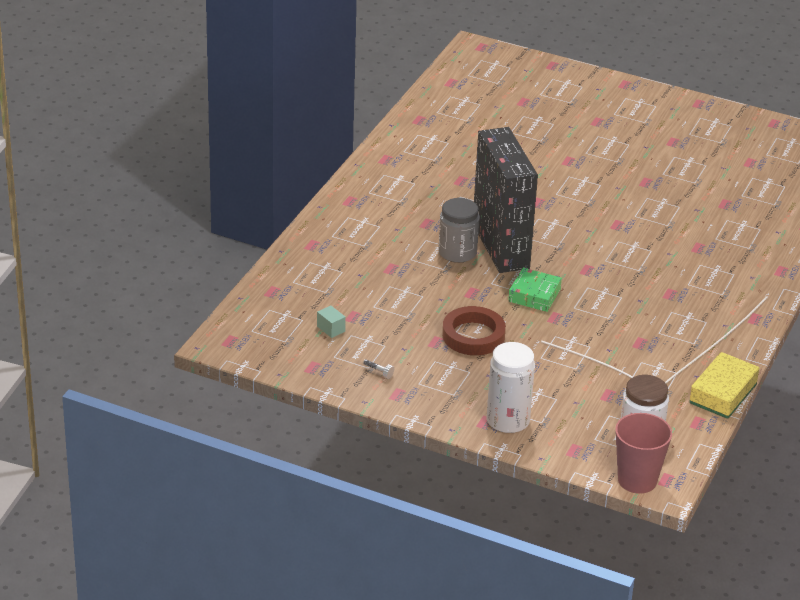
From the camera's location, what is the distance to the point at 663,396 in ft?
11.952

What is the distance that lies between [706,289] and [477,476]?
0.937 meters

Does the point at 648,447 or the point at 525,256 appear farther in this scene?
the point at 525,256

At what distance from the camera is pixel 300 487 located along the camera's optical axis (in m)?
3.393

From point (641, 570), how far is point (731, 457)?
42.6 cm

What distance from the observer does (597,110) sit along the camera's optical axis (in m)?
4.513

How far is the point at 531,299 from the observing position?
396.9cm

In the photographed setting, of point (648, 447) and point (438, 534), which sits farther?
point (648, 447)

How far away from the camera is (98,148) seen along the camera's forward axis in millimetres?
5759

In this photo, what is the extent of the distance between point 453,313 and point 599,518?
953mm

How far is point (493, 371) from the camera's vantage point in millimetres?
3641

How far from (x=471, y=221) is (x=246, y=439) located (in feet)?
3.461

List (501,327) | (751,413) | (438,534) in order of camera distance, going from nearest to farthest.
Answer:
(438,534) → (501,327) → (751,413)

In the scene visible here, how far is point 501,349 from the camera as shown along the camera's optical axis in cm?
365.0

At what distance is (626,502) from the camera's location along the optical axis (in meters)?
3.583

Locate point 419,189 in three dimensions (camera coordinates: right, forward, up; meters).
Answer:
(0.037, 4.266, 0.211)

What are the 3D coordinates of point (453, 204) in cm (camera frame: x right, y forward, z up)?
(9.7, 404.9, 17.3)
